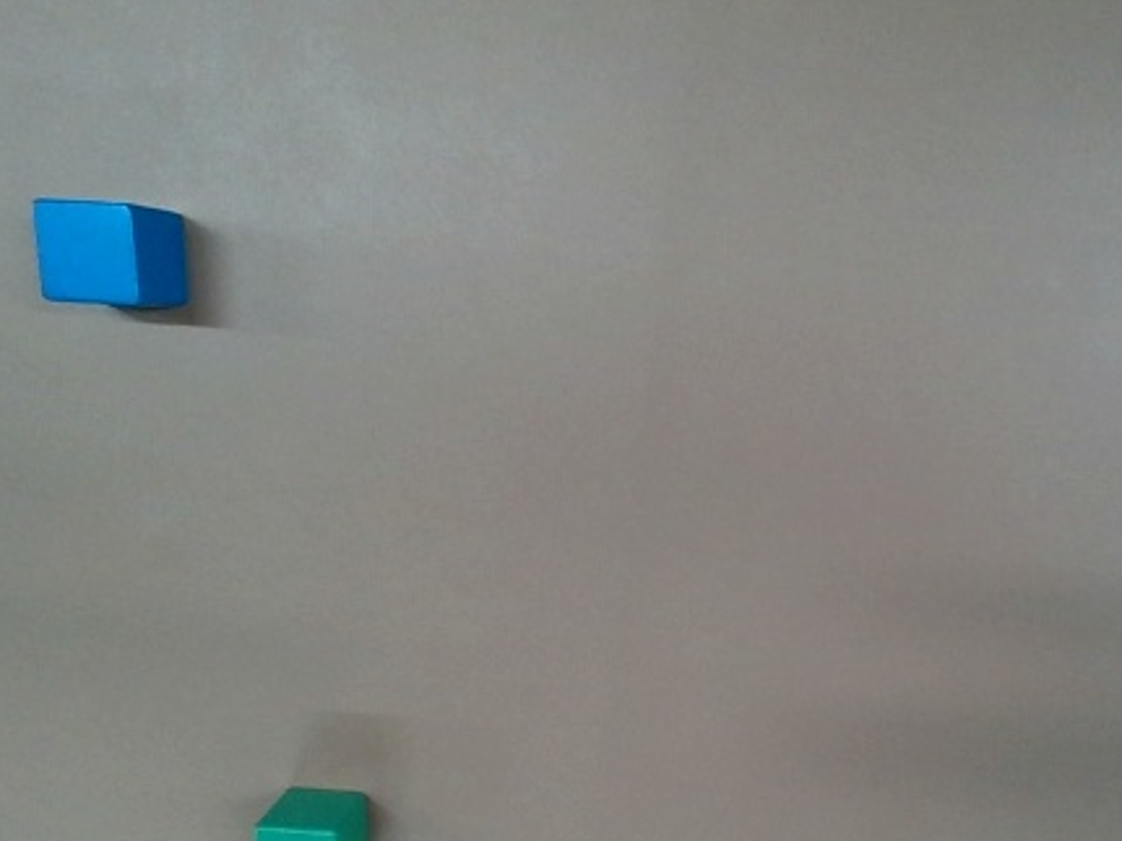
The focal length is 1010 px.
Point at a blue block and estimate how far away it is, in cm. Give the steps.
Position in the image: (102, 253)
Edge pixels: (108, 304), (112, 202)
Apparent size = sqrt((112 - 108)**2 + (304 - 202)**2) = 102 px
True size ~ 4.9 cm
Depth = focal length * true size / apparent size = 1010 * 4.9 / 102 = 48.5 cm
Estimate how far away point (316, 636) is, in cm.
60.3
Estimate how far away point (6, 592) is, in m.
0.597
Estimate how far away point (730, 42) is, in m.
0.518
